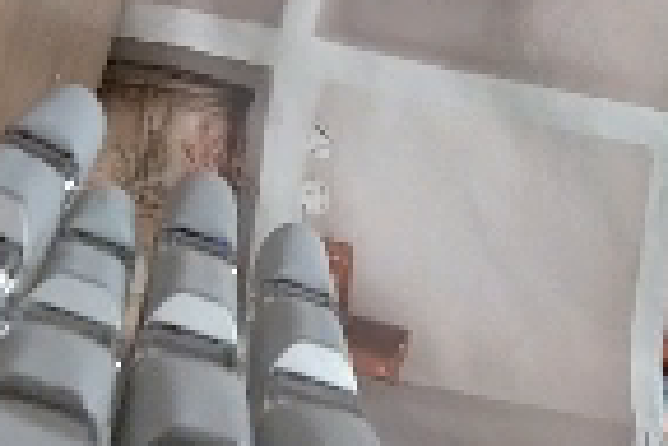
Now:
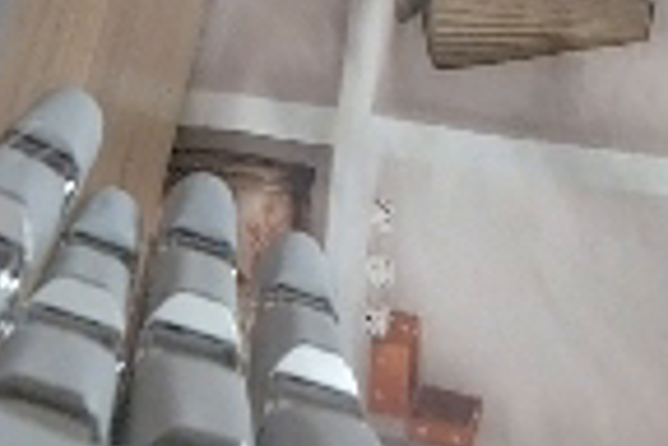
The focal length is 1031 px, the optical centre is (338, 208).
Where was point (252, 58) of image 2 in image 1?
out of view
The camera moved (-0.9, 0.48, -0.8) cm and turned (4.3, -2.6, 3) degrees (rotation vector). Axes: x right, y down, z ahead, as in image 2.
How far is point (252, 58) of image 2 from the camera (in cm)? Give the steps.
Match in image 1: out of view, so can't triangulate
Estimated depth ≈ 54.5 cm
